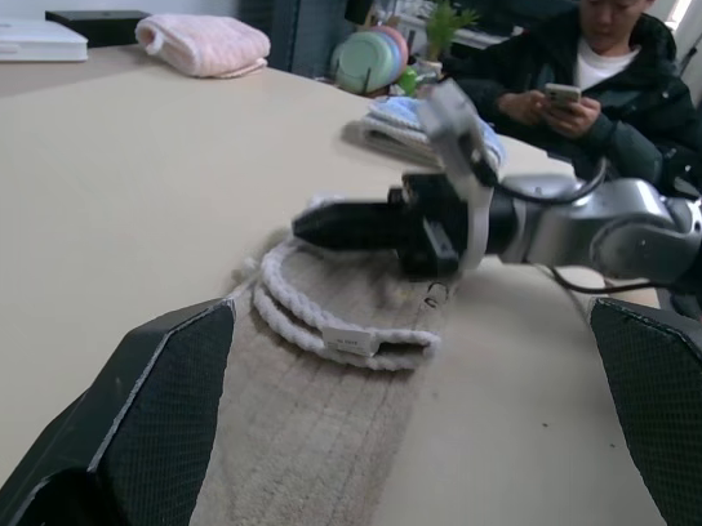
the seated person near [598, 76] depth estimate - 1209 millimeters
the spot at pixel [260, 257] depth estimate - 340 millimeters
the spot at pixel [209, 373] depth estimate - 90 millimeters
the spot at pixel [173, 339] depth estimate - 77 millimeters
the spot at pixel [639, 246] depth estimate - 307 millimeters
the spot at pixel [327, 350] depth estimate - 255 millimeters
